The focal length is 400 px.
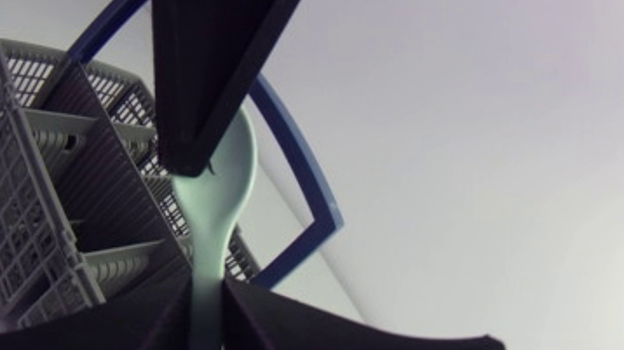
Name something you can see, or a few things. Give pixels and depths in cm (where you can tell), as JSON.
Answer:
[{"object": "basket", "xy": [58, 183]}, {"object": "handle", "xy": [206, 349], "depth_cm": 9.2}]

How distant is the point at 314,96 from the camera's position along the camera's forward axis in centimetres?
78.3

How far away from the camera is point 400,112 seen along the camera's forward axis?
0.74 m

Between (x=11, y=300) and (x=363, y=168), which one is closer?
(x=11, y=300)

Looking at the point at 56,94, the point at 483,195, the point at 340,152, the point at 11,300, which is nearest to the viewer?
the point at 11,300

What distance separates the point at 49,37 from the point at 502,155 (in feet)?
2.56

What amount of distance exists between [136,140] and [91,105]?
5.1cm

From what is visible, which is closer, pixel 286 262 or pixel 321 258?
pixel 286 262

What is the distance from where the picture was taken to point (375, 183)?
29.70 inches

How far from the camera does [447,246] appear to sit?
0.71 m

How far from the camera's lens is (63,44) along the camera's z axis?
0.47 meters

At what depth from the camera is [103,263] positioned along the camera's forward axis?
0.18 m

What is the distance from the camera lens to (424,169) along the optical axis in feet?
2.39

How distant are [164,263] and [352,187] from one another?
568mm

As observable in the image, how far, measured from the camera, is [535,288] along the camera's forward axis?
0.66m

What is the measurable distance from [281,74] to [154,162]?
548mm

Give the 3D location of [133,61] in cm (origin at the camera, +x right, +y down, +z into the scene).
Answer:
(-30.7, -20.4, 62.8)

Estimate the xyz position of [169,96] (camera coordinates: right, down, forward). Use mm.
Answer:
(-35, -20, 93)
